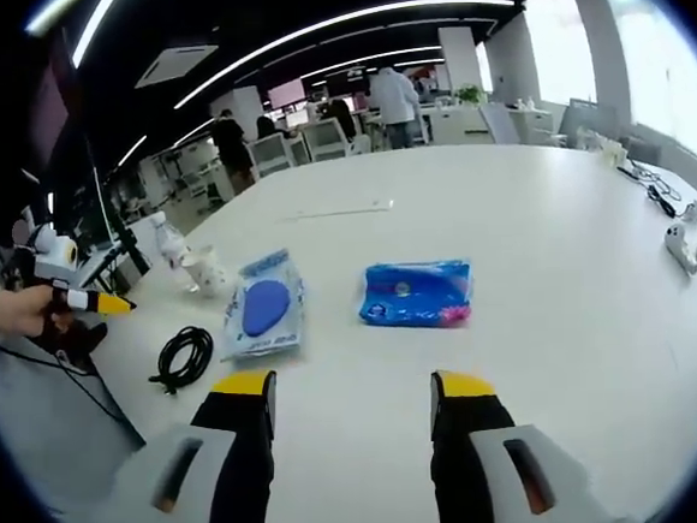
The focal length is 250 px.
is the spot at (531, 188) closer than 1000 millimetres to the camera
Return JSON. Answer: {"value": true}
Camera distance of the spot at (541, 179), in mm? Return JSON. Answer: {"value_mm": 498}
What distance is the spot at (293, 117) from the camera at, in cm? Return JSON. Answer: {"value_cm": 320.8}
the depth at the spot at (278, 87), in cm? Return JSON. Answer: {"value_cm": 291.4}
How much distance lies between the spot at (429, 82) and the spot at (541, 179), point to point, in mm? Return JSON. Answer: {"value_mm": 5316}
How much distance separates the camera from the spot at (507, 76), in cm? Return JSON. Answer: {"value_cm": 330.5}
